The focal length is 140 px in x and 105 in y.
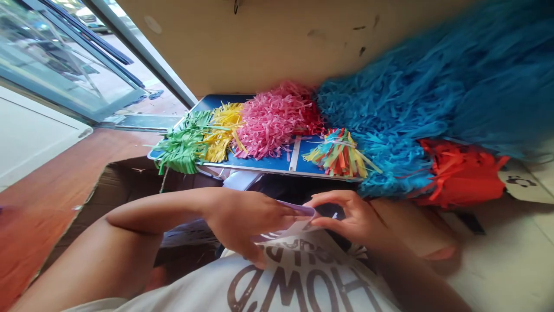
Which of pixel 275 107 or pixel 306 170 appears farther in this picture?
pixel 275 107

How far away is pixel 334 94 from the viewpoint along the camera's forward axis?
0.56 m

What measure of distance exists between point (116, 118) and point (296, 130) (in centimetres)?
210.9

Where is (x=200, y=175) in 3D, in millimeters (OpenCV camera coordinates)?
(-470, 154, 802)

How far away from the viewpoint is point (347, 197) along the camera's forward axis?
18.4 cm

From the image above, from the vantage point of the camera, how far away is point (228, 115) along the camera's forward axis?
0.61 meters

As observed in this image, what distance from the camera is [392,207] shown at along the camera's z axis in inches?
22.11

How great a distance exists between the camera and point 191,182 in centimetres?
71.2

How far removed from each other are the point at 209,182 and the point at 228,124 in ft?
1.79

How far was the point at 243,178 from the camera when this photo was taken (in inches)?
37.65

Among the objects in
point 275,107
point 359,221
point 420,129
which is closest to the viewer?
point 359,221

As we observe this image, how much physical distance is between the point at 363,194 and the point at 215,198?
48.3cm

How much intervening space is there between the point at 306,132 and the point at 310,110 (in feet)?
0.41

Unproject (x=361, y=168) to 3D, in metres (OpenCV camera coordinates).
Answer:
(0.239, 0.051, 0.404)

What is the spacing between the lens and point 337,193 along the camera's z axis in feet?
0.63

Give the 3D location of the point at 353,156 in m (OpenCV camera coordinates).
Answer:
(0.219, 0.004, 0.411)

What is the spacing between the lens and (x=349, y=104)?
543 mm

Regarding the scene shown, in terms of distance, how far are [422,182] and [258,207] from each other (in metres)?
0.47

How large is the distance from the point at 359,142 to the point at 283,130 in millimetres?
278

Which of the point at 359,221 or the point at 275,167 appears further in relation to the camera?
the point at 275,167

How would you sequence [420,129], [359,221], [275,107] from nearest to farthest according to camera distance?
[359,221], [420,129], [275,107]

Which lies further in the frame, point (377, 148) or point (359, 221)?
point (377, 148)

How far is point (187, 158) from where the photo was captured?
509 mm
